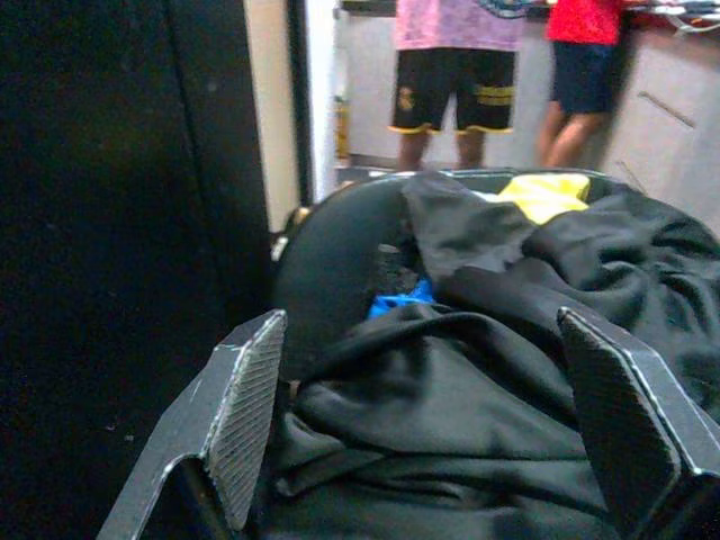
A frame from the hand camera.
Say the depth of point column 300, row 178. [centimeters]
106.3 cm or so.
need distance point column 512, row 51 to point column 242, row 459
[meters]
I'd say 1.236 m.
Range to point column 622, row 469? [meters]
I'd estimate 0.079 m.
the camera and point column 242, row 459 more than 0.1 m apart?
no
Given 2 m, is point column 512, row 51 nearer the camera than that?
yes
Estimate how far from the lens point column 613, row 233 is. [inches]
Somewhere near 9.4 in.
